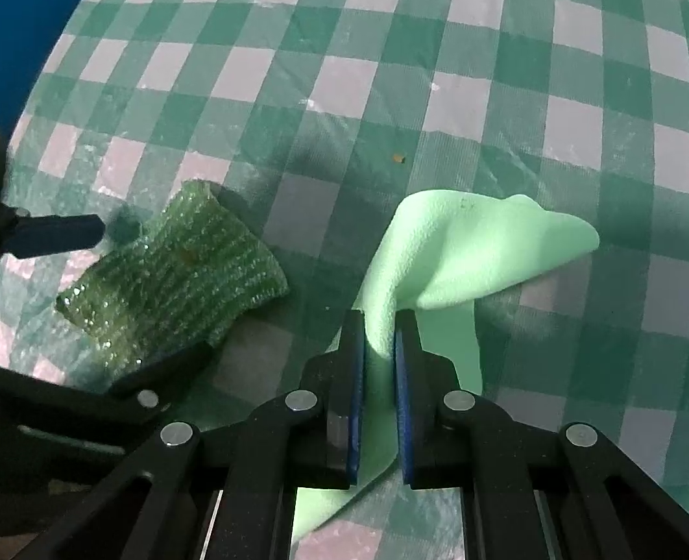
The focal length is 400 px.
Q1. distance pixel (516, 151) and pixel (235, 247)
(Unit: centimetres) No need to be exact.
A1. Looks like 13cm.

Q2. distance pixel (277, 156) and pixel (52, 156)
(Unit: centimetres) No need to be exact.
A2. Looks like 17cm.

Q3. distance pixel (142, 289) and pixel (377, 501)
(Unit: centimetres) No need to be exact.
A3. Looks like 14cm.

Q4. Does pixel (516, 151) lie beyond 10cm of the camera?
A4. yes

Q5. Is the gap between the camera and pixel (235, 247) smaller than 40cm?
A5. yes

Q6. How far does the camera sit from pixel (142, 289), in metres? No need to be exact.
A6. Looks like 0.17m.

